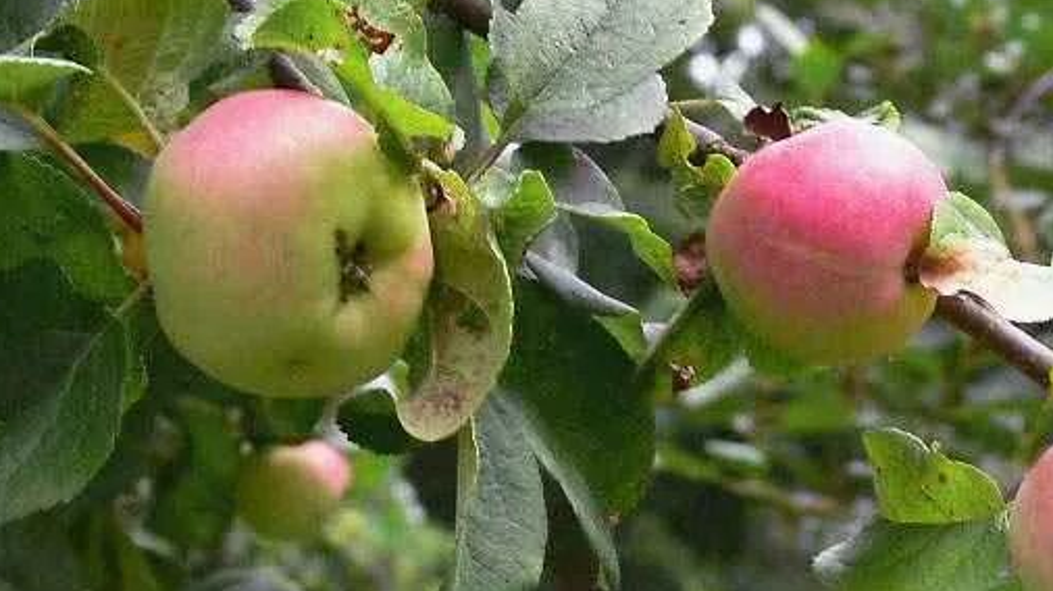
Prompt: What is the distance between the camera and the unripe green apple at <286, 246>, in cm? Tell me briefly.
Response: The unripe green apple at <286, 246> is at a depth of 53.1 centimetres.

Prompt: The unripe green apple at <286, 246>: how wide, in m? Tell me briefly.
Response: For the unripe green apple at <286, 246>, the width is 0.060 metres.

